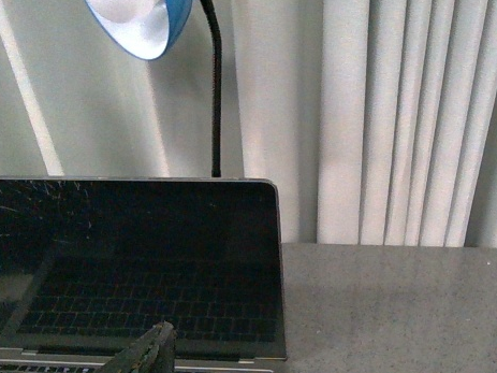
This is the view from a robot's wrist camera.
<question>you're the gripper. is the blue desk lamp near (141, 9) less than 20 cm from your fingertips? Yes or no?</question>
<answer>no</answer>
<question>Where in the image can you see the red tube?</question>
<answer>not in frame</answer>
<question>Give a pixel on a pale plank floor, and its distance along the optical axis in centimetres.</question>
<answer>no pale plank floor in view</answer>
